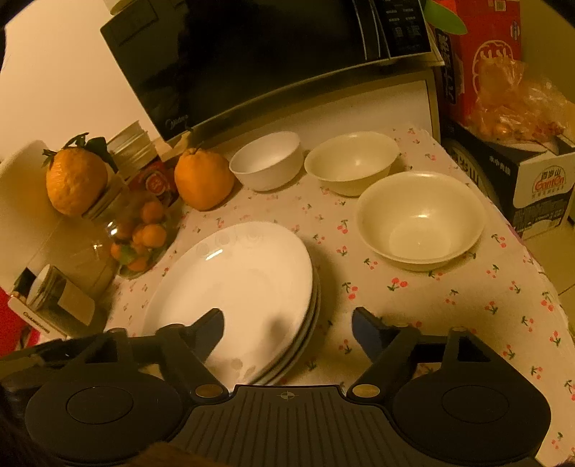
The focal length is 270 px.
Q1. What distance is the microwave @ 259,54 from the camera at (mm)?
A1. 292 millimeters.

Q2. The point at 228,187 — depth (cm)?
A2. 39.6 centimeters.

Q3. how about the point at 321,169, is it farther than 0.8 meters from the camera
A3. No.

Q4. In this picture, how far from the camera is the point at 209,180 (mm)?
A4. 371 millimeters.

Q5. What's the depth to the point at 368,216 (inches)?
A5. 9.4 inches.

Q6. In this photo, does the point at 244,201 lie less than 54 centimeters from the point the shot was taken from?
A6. Yes.

